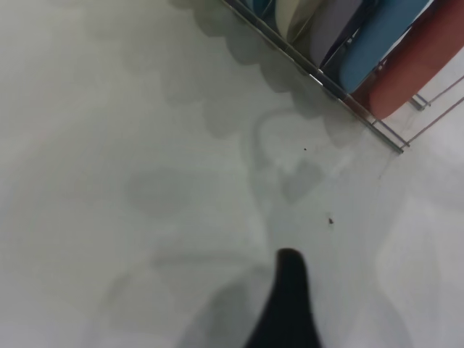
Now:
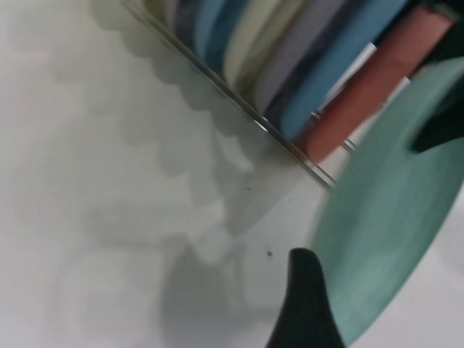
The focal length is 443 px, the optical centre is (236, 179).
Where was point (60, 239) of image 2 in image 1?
[106, 209]
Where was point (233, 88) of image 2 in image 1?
[284, 37]
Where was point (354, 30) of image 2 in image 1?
out of view
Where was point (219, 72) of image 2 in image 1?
[269, 20]
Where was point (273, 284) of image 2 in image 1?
[336, 255]
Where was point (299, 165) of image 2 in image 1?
[360, 123]
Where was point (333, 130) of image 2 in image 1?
[404, 79]
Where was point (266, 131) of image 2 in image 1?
[323, 86]
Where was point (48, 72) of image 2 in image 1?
[85, 28]
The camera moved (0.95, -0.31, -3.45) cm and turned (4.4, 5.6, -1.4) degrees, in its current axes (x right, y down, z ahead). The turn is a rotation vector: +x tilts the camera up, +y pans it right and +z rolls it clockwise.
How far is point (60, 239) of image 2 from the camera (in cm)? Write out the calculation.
Match in image 1: (106, 209)
Lens distortion: small
With the camera's turn undone = (106, 209) rotated by (-4.4, -5.6, 1.4) degrees = (55, 241)
Parallax in x = 55 - 60 = -5 px, too small to triangulate
Estimated depth ~ 29.5 cm
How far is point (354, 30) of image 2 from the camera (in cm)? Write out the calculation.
Match in image 1: out of view, so can't triangulate
Estimated depth ~ 32.5 cm
